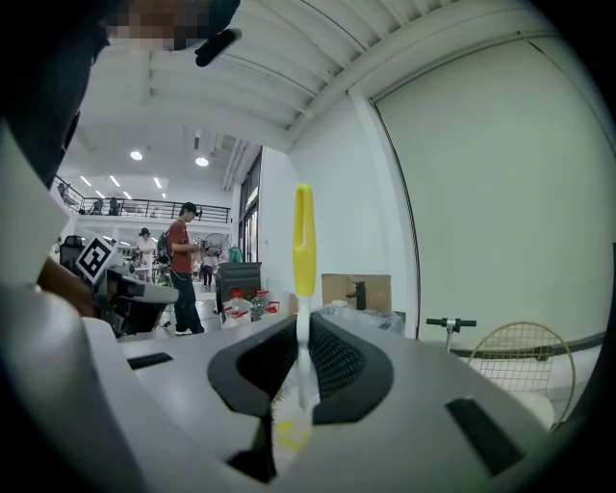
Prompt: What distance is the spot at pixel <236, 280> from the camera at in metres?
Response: 1.55m

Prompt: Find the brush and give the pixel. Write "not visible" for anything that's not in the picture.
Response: <302, 241>

